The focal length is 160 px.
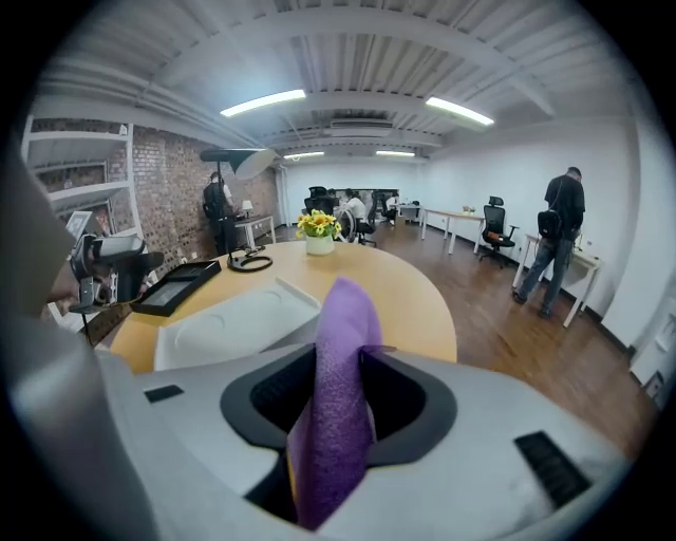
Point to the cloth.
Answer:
[341,359]

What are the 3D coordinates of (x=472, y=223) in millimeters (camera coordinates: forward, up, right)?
(2958, 1007, 3043)

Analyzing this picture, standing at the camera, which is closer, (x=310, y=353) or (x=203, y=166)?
(x=310, y=353)

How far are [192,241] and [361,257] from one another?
3.104 metres

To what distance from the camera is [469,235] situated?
310.1 centimetres

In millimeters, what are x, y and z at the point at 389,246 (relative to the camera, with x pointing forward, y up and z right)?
(3144, 423, 1013)

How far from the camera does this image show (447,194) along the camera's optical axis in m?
3.755

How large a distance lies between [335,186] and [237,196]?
3195mm

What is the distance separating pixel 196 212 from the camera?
2260 millimetres

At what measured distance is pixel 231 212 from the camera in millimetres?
2421

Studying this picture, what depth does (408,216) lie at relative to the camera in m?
5.319

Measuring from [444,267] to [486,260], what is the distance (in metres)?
1.154

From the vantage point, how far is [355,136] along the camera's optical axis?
3606 mm

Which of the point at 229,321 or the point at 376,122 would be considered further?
the point at 376,122

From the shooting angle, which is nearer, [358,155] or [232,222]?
[232,222]

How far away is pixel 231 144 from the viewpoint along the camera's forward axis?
9.302 feet

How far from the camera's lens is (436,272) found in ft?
6.748

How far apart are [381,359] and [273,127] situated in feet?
15.890
